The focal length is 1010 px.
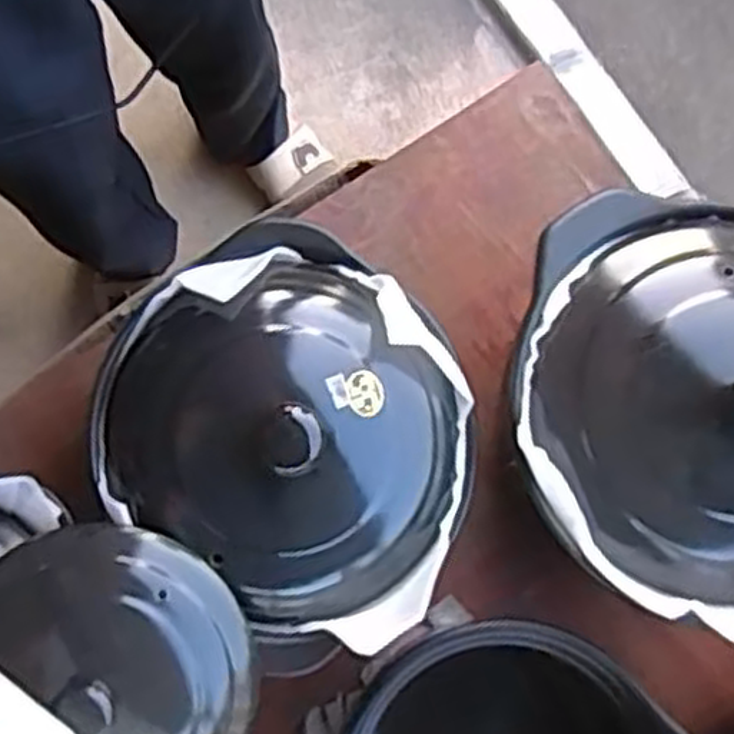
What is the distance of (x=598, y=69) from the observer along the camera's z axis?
4.529ft

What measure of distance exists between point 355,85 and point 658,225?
0.735 metres

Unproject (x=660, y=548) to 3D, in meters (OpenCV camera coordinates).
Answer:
(0.187, 0.114, 0.678)

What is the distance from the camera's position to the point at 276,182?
128.1 centimetres

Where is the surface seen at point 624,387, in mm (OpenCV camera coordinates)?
(166, 11, 675)

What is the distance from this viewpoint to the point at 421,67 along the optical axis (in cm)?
137.2

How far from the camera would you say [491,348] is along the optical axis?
2.699ft

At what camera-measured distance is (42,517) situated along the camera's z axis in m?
0.675

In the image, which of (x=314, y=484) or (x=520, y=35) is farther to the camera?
(x=520, y=35)

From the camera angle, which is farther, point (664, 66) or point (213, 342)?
point (664, 66)

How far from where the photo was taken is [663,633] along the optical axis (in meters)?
0.831

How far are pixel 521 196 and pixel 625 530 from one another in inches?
11.21

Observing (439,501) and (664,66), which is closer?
(439,501)

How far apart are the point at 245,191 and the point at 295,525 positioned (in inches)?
30.71

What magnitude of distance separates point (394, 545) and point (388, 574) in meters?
0.019

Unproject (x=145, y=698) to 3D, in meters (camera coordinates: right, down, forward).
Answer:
(-0.139, 0.205, 0.644)

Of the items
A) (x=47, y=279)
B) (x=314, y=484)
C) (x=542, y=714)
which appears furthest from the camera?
(x=47, y=279)

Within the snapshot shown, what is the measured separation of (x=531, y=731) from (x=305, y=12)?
97.1 centimetres

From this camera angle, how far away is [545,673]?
829 mm

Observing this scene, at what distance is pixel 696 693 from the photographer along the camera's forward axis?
822 millimetres

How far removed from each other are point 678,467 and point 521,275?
22.8 centimetres

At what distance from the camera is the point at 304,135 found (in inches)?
51.07

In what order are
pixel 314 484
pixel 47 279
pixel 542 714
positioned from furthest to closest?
pixel 47 279
pixel 542 714
pixel 314 484
